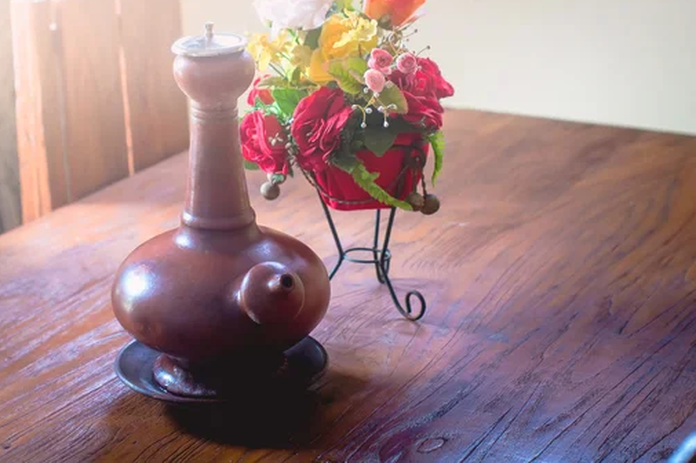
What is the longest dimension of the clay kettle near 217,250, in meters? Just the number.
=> 0.3
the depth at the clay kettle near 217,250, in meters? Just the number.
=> 1.3
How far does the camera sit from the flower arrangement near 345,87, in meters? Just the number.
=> 1.4
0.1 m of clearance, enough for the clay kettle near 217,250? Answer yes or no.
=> no
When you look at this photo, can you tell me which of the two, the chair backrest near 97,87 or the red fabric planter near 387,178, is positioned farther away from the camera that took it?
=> chair backrest
